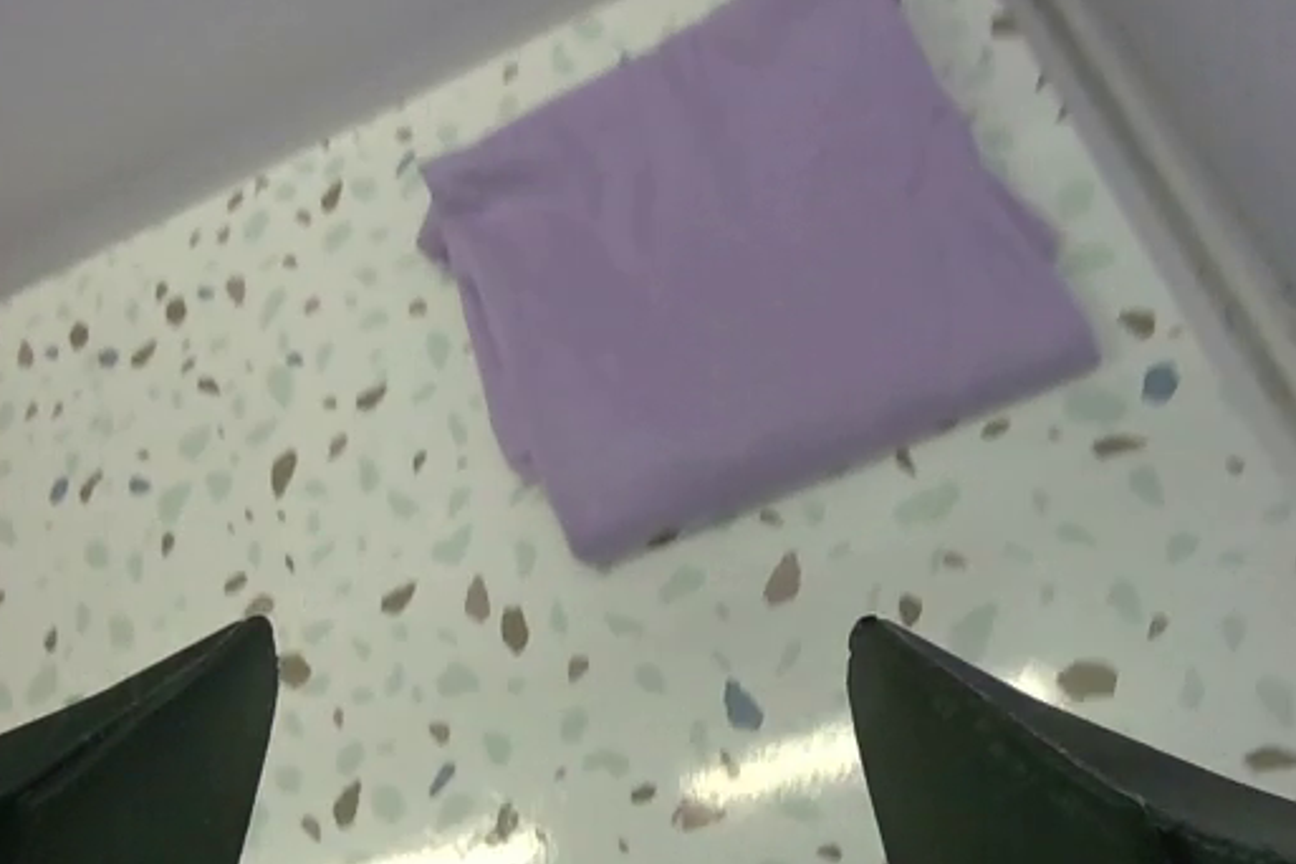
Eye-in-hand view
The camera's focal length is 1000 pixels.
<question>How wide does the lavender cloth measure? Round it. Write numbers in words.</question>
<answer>Twenty-three centimetres</answer>
